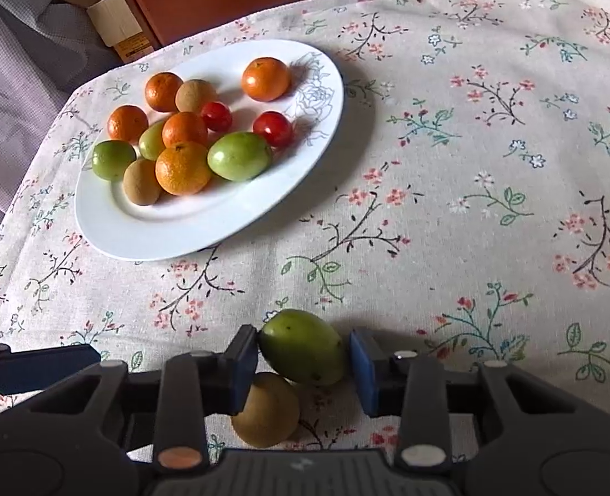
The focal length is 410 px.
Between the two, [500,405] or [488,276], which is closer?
[500,405]

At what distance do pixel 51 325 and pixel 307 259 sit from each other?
17.5 cm

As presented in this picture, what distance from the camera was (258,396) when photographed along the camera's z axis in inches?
5.77

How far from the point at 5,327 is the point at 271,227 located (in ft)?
0.713

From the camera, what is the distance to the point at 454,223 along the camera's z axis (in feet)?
0.625

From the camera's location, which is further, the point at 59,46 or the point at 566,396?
the point at 59,46

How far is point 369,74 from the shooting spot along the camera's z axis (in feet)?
0.871

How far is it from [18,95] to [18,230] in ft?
1.025

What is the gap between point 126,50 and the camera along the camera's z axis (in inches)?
20.47

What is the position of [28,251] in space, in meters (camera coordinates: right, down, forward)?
(-0.223, 0.004, 0.281)

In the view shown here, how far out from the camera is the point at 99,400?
0.072 meters

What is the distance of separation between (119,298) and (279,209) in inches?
4.30

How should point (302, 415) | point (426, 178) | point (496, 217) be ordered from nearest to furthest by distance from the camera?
1. point (302, 415)
2. point (496, 217)
3. point (426, 178)

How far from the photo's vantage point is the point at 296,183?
21.2cm

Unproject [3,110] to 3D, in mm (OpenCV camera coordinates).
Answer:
(-451, -203, 474)

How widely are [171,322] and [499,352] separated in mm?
158

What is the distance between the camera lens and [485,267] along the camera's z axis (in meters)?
0.173

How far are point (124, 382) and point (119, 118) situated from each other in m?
0.250

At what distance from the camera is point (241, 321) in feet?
0.635

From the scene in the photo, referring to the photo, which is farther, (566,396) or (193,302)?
(193,302)

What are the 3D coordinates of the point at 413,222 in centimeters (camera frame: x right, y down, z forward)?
(5.3, -1.2, 19.7)

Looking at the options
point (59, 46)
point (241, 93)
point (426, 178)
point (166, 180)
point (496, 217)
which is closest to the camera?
point (496, 217)

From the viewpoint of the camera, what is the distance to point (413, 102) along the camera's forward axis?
9.47 inches
